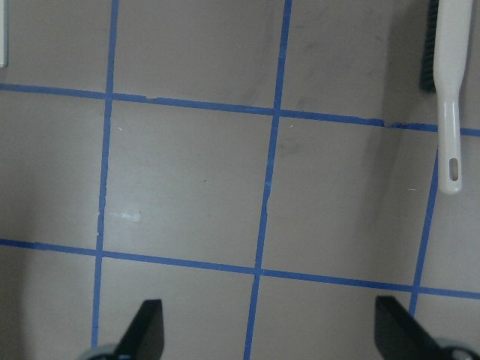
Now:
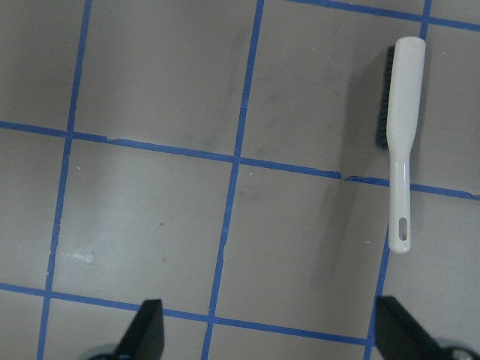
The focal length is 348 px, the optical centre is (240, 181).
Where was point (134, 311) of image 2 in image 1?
[183, 266]
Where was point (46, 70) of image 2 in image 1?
[81, 33]
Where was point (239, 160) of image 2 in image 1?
[280, 113]
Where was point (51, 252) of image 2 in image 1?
[99, 213]
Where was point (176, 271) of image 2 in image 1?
[221, 226]
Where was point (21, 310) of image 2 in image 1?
[75, 269]
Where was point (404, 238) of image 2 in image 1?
[455, 179]
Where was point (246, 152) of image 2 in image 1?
[286, 104]
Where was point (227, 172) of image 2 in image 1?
[268, 126]
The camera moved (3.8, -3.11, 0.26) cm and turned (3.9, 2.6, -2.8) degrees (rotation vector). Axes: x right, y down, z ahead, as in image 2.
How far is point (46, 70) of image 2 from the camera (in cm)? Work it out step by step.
In image 1: (81, 33)
Lens distortion: small
Without the rotation = (81, 33) rotated by (-3.9, -2.6, 2.8) degrees = (73, 50)
Parallax in x = 73 - 46 = 27 px
Pixels from centre = 73 - 240 = -167 px
Depth = (focal length * move right - pixels from centre * move ahead) / parallax = (348 * 3.8 - (-167) * 0.26) / 27 = (1322.4 - (-43.42)) / 27 = 1365.82 / 27 = 50.6 cm
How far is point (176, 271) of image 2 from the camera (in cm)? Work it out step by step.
In image 1: (221, 226)
Lens distortion: small
Without the rotation = (221, 226) rotated by (-3.9, -2.6, 2.8) degrees = (202, 249)
Parallax in x = 202 - 176 = 26 px
Pixels from centre = 202 - 240 = -38 px
Depth = (focal length * move right - pixels from centre * move ahead) / parallax = (348 * 3.8 - (-38) * 0.26) / 26 = (1322.4 - (-9.88)) / 26 = 1332.28 / 26 = 51.2 cm
